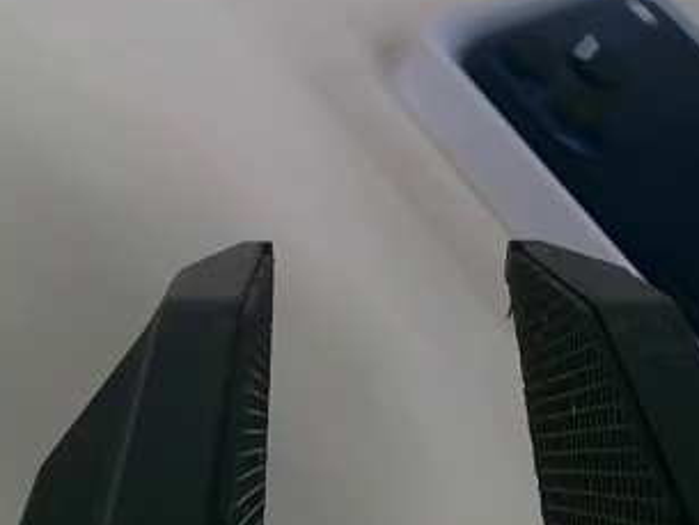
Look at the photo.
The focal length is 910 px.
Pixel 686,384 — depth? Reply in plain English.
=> It's about 7.0 cm away.
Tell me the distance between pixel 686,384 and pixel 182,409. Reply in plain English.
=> They're about 3.8 cm apart.
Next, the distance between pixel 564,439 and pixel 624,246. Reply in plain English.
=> Approximately 11.4 cm.
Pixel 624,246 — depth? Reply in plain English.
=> 19.0 cm or so.
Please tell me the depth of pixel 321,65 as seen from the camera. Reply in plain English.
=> The camera is 20.9 cm from pixel 321,65.
